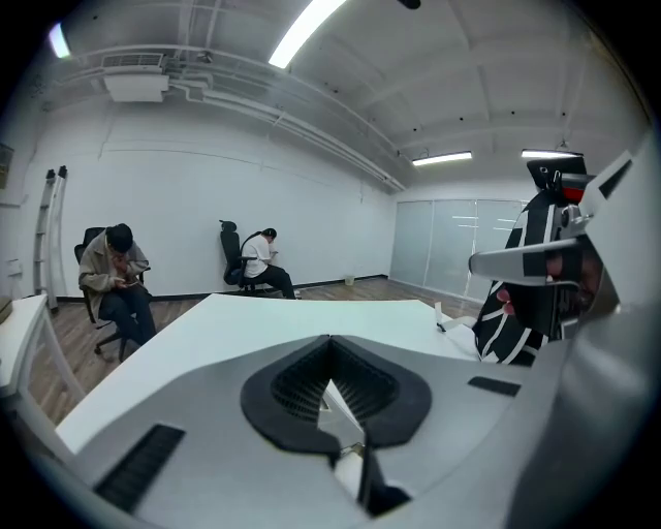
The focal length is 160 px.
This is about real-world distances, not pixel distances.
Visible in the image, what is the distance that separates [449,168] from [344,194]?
296.8 cm

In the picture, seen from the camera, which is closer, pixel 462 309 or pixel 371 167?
pixel 462 309

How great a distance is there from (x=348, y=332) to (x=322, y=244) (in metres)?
2.804

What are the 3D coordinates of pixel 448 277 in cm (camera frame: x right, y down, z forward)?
(290.5, 37.4, 327.6)

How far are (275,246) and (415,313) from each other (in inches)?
93.47

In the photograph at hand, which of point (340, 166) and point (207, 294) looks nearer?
point (207, 294)

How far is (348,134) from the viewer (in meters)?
2.830

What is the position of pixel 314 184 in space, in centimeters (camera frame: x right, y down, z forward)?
(-30.7, -150.1, 280.2)

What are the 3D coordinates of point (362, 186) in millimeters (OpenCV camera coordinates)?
(802, -1931, 3686)

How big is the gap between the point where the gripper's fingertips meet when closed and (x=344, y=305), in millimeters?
493

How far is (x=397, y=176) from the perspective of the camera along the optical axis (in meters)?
4.157

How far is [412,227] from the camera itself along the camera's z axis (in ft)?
13.251

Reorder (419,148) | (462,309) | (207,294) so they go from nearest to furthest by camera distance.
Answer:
(207,294) → (462,309) → (419,148)

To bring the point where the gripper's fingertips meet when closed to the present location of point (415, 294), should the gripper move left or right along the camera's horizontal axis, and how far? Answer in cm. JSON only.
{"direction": "right", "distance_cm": 191.6}

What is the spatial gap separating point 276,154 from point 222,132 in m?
0.919

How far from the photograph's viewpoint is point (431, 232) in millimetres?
3634

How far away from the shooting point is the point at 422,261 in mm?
3815

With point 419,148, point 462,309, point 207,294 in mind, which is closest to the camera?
point 207,294

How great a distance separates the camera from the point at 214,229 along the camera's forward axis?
1847mm

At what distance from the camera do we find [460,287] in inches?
120.29

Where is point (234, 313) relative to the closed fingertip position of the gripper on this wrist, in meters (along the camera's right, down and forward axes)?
(-0.298, 0.103, 0.307)

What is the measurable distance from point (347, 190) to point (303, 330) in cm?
353.2

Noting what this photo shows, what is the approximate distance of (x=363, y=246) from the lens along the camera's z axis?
3986 millimetres

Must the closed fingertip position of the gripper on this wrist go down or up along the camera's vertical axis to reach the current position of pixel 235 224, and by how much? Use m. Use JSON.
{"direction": "up", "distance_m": 0.602}

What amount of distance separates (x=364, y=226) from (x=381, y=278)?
1.703 metres

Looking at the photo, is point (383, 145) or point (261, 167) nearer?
point (261, 167)

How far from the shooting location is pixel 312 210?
2858 mm
